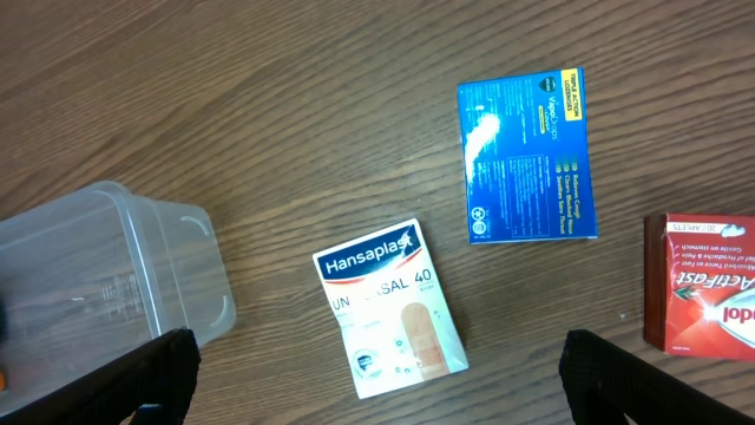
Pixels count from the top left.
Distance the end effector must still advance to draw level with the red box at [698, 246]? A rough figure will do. The gripper's remaining advance to be level with the red box at [698, 246] is 13 cm.
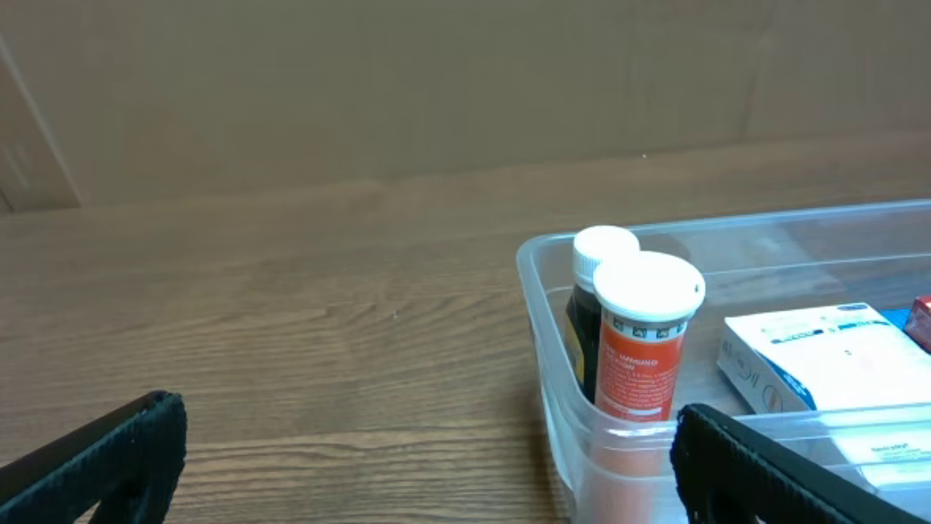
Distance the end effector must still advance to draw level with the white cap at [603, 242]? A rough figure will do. The gripper's remaining advance to be level with the white cap at [603, 242] is 14 cm.
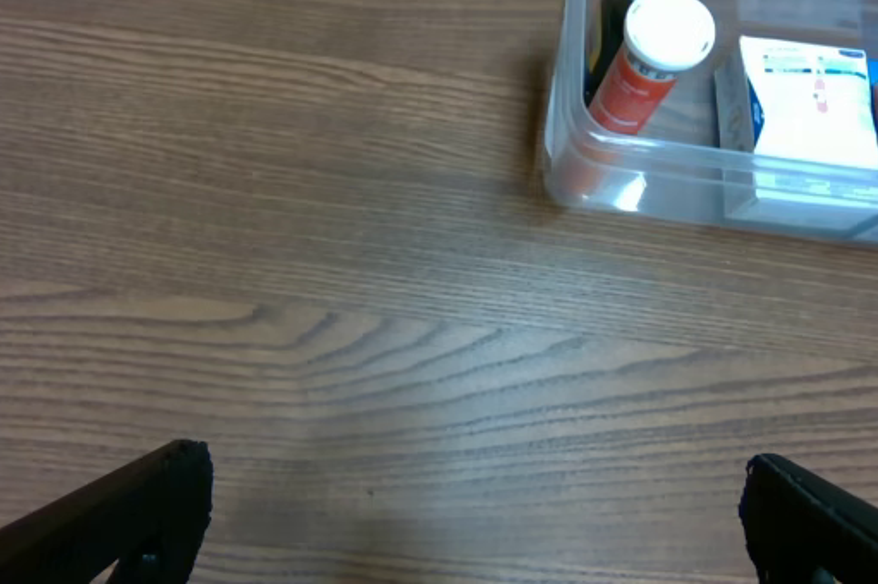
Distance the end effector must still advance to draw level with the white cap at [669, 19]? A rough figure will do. The gripper's remaining advance to be level with the white cap at [669, 19] is 16 cm.
